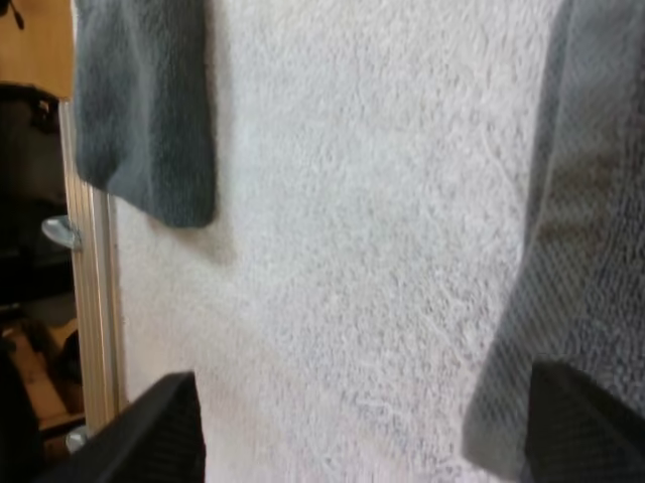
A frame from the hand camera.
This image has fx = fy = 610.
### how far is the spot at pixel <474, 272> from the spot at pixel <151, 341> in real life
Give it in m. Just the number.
0.331

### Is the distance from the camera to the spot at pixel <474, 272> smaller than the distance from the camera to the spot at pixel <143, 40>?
Yep

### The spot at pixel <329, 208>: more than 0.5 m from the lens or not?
Nope

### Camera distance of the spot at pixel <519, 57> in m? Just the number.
0.178

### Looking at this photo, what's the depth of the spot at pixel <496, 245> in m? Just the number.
0.196

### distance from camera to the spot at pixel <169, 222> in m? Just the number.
0.343

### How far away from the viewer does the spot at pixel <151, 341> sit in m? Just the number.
0.473

